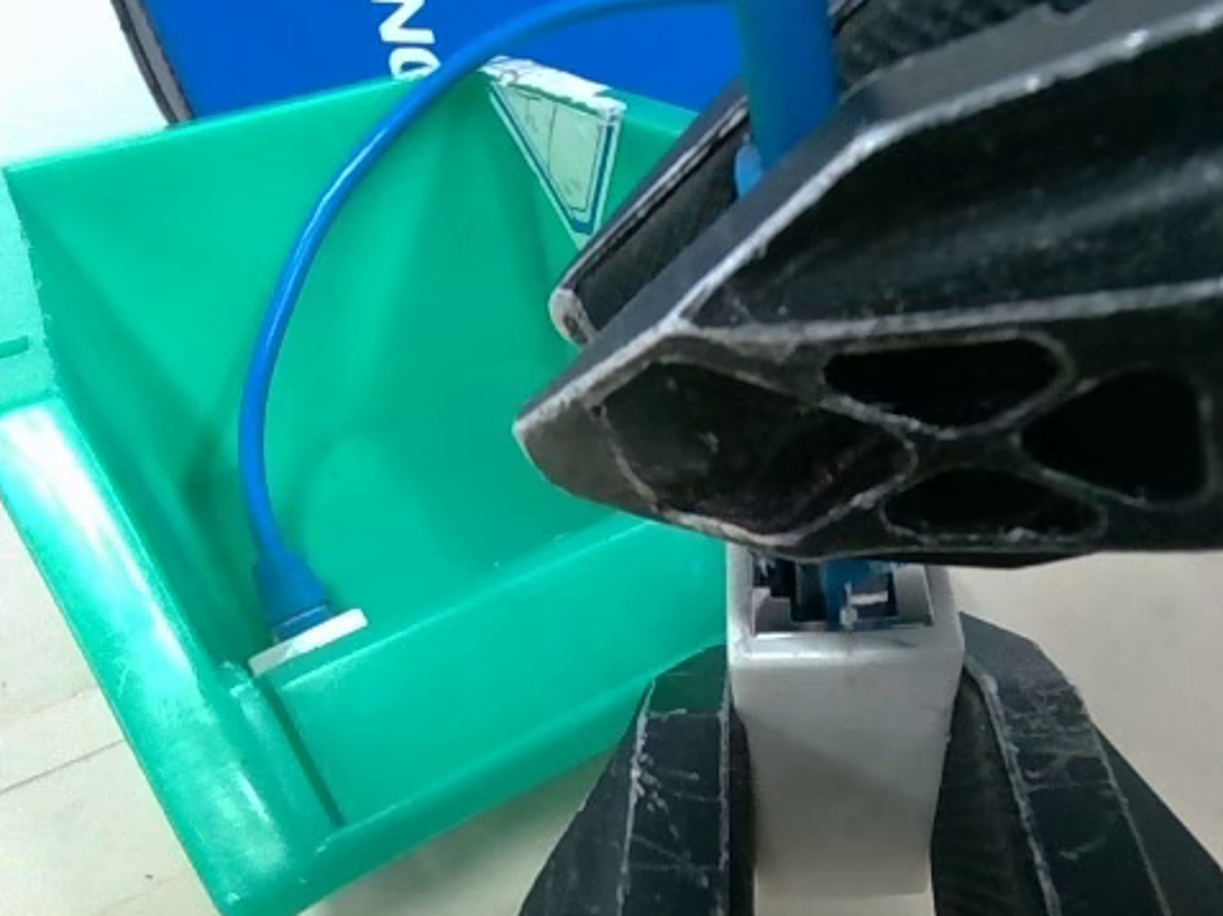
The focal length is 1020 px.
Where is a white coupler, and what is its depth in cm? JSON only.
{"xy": [843, 735], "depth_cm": 7.9}
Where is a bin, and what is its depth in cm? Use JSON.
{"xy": [113, 582], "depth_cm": 11.0}
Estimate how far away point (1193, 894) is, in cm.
6.1
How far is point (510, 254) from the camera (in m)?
0.23
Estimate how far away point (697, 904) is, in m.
0.06
